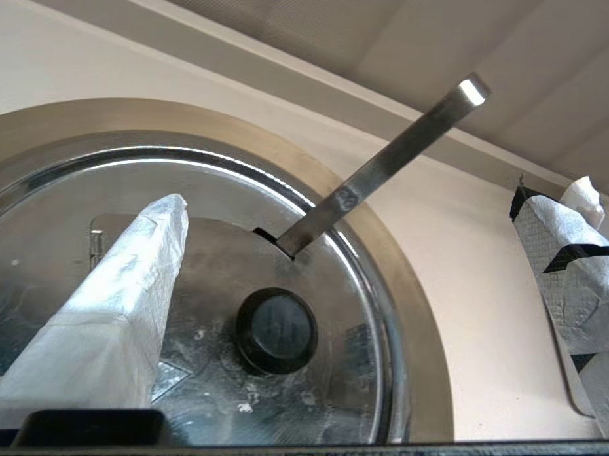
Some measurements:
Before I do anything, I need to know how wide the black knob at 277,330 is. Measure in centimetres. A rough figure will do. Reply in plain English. The true width of the black knob at 277,330 is 4 centimetres.
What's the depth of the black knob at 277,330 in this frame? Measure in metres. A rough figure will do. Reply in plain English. The black knob at 277,330 lies at roughly 0.21 metres from the camera.
